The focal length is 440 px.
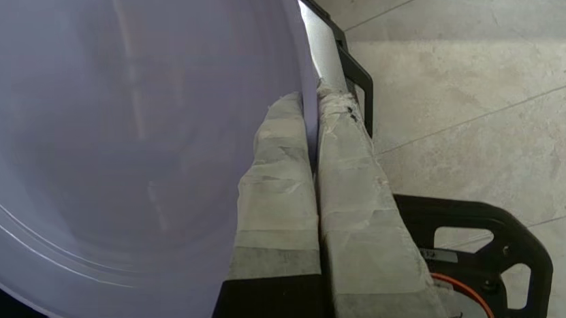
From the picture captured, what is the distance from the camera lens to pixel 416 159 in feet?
3.78

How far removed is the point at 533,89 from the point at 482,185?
26.9cm

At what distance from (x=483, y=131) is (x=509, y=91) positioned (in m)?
0.11

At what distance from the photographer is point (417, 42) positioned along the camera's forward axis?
1.03 m

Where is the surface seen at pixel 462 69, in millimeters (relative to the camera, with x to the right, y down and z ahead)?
(429, -213, 1038)

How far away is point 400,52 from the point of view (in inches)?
41.39

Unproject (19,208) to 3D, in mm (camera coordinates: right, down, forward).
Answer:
(-126, 23, 207)

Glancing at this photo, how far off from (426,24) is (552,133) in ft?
1.32

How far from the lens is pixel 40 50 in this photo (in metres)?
0.18

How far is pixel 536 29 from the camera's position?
97.2 cm

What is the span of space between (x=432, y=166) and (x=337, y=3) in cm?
48.3

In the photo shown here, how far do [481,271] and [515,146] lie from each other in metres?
0.95

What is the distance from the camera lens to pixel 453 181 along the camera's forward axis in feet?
3.78

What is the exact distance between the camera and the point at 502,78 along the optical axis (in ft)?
3.37

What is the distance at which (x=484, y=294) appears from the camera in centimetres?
25.0

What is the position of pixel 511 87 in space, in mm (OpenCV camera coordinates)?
(541, -169, 1031)

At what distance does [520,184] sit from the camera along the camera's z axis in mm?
1118

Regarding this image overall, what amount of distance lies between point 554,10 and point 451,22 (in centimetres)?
21.5
